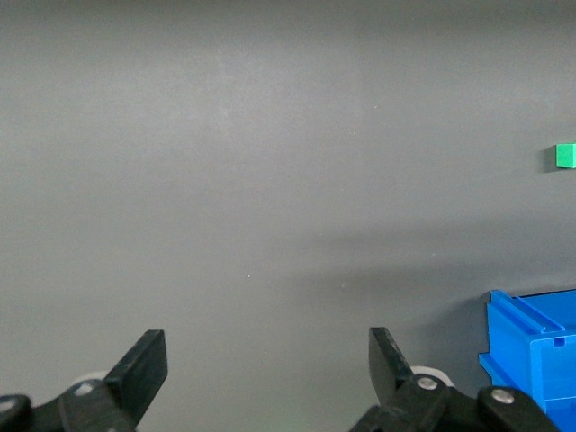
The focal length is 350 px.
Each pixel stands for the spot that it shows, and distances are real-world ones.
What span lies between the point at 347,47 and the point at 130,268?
50.4 cm

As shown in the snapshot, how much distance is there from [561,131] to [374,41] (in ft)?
1.050

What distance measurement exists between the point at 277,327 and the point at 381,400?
1.636 feet

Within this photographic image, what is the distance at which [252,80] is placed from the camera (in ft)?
1.751

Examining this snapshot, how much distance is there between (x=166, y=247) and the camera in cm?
58.8

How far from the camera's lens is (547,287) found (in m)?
0.580

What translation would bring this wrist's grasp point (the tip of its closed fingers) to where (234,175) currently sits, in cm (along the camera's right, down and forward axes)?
(-8.0, -13.4, 39.8)

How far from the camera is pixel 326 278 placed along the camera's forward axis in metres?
0.589

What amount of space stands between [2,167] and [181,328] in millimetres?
398

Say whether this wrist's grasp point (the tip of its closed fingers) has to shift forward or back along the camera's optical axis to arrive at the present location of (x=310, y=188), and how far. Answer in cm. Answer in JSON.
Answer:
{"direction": "forward", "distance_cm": 39.8}

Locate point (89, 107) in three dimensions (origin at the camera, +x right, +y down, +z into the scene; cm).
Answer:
(-31.9, -17.8, 54.8)

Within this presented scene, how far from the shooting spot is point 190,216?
0.576 meters

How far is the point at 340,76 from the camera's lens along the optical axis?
0.528 meters

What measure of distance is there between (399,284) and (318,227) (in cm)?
16.9

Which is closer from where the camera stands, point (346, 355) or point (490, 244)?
point (490, 244)

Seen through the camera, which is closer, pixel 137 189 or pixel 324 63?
pixel 324 63

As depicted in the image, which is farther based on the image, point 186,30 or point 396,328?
point 396,328

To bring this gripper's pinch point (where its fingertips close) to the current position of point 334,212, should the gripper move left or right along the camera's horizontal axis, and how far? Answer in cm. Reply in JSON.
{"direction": "right", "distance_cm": 8.1}

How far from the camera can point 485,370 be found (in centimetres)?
61.1

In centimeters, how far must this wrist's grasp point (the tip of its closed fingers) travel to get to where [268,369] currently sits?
50.4

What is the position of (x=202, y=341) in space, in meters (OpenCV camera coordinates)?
(-0.156, 0.216, 0.617)

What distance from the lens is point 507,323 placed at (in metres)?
0.523

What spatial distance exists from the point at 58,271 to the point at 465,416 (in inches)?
26.69

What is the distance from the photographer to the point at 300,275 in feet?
1.934

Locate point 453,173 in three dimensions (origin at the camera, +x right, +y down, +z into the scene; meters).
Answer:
(0.257, -0.074, 0.550)
